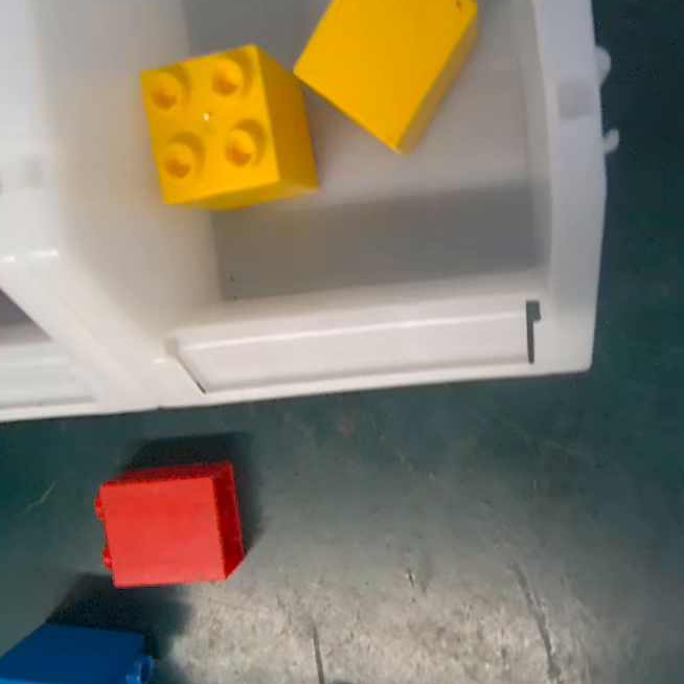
**Question:** Would tapping the red lego at (165, 511) from the left move it closer to the middle of the image?
**Answer:** yes

**Question:** If this photo were flipped top-to-bottom, on which side of centre would the red lego at (165, 511) be: left or right?
**Answer:** left

